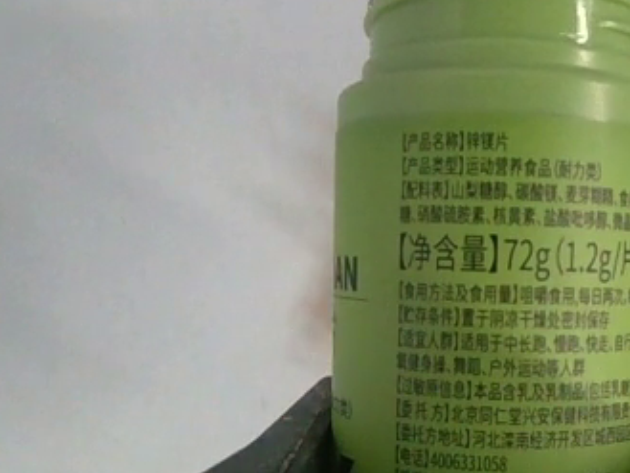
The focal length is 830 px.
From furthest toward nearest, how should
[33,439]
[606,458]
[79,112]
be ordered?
1. [79,112]
2. [33,439]
3. [606,458]

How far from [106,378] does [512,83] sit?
0.244 m

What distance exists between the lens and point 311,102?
326 millimetres

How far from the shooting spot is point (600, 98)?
3.83 inches

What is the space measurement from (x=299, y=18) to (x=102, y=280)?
0.123 metres

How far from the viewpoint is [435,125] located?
0.100m

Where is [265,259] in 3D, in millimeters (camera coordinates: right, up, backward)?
(-16, -9, -313)

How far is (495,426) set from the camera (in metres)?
0.096

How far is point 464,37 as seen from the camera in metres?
0.102

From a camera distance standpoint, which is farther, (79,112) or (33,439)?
(79,112)

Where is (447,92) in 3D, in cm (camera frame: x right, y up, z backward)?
(1.6, 1.7, -10.0)

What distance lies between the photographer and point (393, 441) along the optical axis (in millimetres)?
103

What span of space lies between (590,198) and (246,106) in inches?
9.62

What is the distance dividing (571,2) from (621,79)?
0.011 metres

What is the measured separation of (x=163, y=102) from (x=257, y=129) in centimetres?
3.7

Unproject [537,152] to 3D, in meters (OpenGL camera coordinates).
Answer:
(0.026, 0.010, -0.096)

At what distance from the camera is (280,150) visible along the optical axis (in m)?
0.323

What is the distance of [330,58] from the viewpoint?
1.082 feet

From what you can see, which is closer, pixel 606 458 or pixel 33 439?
pixel 606 458

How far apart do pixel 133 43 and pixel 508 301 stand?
276 mm

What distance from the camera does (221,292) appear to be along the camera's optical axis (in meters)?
0.312

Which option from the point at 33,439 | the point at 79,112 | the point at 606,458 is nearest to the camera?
the point at 606,458
